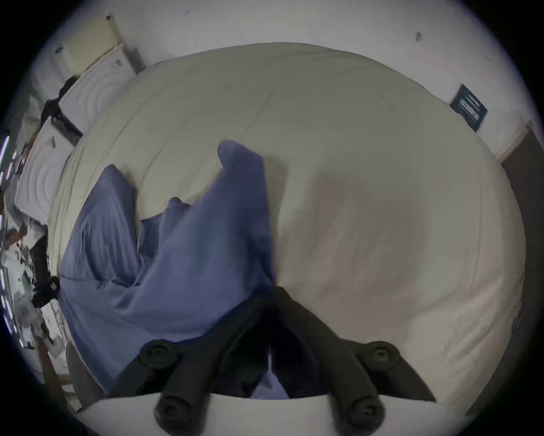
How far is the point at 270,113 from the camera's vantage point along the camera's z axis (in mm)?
225

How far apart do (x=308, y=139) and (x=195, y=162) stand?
6.59 inches

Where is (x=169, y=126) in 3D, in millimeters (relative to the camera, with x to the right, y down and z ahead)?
(-197, -176, 235)

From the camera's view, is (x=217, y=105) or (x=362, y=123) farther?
(x=217, y=105)

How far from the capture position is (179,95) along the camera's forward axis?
25.8 centimetres

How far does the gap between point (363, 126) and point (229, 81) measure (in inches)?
11.34

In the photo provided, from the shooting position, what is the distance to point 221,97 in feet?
0.80

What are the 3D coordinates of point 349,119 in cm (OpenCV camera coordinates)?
(12.9, -16.4, 21.6)

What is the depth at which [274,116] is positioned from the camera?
0.732 ft

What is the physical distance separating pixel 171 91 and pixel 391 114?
503mm

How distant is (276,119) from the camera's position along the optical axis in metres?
0.22

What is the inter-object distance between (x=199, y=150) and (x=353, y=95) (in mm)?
309

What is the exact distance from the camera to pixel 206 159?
21.0cm

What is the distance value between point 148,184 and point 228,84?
0.26 meters

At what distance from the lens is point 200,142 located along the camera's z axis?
21.9 centimetres

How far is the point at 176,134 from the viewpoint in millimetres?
227

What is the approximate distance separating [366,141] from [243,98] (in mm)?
227

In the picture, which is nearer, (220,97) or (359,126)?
(359,126)

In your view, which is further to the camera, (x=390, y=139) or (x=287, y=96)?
(x=287, y=96)

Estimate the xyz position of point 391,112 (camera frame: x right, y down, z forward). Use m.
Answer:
(0.247, -0.218, 0.222)

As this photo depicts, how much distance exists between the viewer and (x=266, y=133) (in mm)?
215
